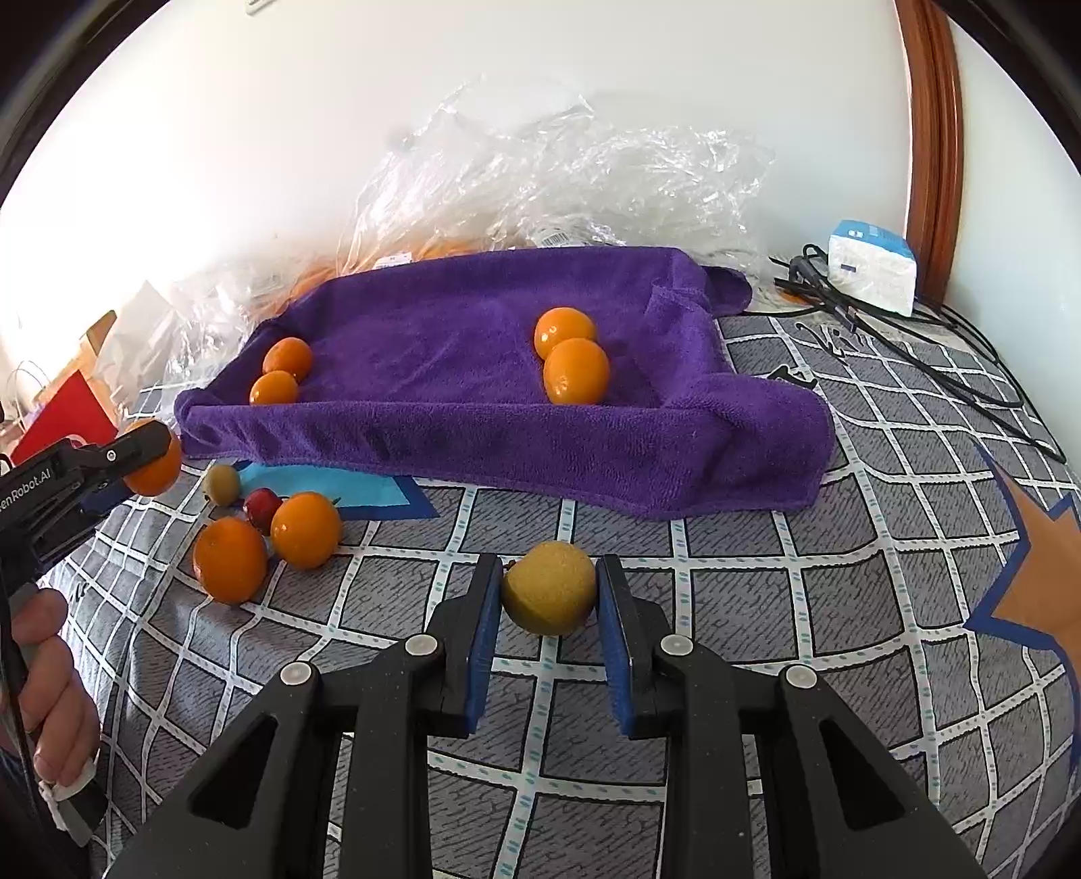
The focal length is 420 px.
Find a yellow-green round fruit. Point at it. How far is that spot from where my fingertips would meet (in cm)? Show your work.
Where the fingertips would meet: pixel (552, 576), depth ~ 12.9 cm
Yellow-green round fruit: pixel (548, 587), depth ~ 10.5 cm
Ahead = object depth - fingertip depth = 10.5 - 12.9 = -2.4 cm
Right of the fingertips ~ -0.1 cm
Down from the fingertips ~ -0.4 cm
Straight-line distance = sqrt(ahead**2 + right**2 + down**2) = sqrt((-2.4)**2 + (-0.1)**2 + (-0.4)**2) = 2.4 cm
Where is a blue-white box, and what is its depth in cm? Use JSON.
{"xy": [871, 264], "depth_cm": 25.1}
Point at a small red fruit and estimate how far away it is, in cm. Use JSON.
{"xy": [260, 508], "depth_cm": 16.4}
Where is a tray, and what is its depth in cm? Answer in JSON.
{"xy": [473, 433], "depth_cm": 16.3}
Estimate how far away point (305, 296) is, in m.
0.321
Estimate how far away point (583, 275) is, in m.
0.295
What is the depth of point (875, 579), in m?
0.111
